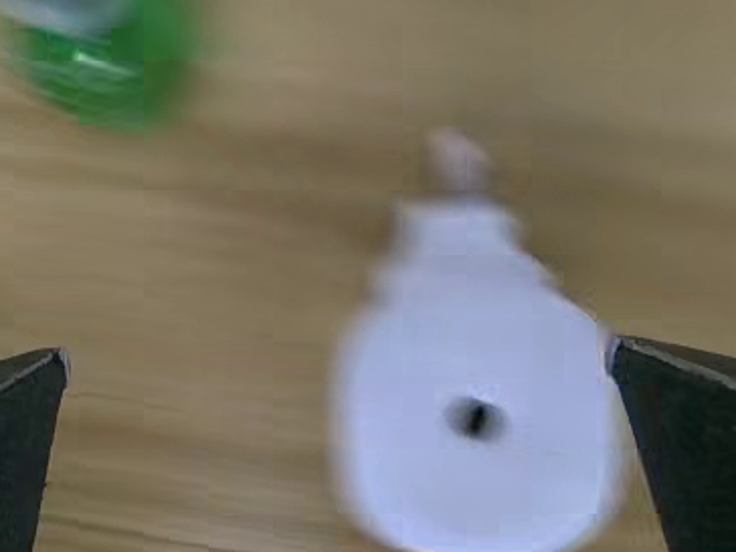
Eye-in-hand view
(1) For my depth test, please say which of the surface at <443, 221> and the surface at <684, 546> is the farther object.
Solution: surface at <443, 221>
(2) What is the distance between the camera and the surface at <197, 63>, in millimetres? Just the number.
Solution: 199
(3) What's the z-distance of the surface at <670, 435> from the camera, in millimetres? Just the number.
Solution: 94
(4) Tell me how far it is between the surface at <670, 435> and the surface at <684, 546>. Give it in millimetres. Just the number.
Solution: 12
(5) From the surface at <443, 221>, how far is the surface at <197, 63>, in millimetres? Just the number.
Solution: 76
